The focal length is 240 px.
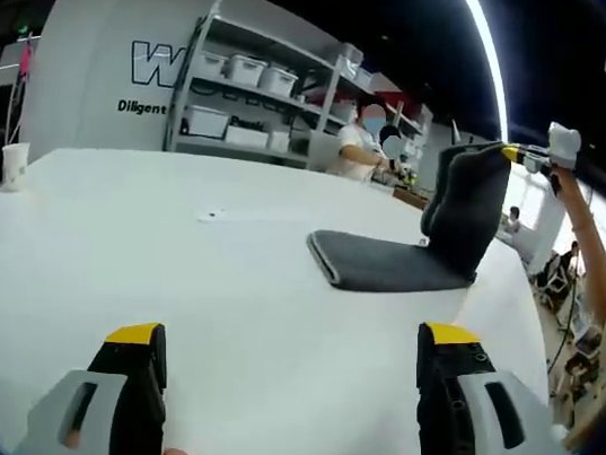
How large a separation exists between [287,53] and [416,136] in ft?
12.204

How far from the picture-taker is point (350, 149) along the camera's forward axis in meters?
1.520

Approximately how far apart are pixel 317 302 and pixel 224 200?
306 mm

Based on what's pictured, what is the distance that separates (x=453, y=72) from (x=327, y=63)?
2382mm

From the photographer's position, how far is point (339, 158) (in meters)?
1.676

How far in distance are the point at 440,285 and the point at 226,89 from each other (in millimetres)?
2673

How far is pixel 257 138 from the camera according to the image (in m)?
2.375

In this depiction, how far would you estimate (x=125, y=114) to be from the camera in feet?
5.456

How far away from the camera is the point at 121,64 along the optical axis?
1.368 m

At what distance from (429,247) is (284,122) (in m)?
2.803

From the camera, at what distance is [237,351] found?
163mm

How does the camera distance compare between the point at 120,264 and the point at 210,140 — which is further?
the point at 210,140

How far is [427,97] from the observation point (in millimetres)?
4108

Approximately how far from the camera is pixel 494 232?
16.05 inches

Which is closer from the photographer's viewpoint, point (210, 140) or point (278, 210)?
point (278, 210)

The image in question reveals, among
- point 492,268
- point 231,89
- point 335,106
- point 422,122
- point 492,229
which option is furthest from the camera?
point 422,122

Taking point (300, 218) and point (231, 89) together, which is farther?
point (231, 89)

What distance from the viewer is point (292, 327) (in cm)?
20.8

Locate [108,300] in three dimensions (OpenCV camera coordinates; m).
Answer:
(-0.167, 0.065, 0.149)

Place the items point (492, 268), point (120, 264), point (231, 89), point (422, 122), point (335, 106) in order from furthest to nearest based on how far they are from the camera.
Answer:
point (422, 122) > point (335, 106) > point (231, 89) > point (492, 268) > point (120, 264)

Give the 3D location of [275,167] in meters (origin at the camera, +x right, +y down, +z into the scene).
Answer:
(-0.119, -0.266, 1.039)

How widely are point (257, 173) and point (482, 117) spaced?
5697 millimetres

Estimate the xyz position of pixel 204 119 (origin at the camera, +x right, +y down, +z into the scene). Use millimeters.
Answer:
(-900, -1003, 1920)
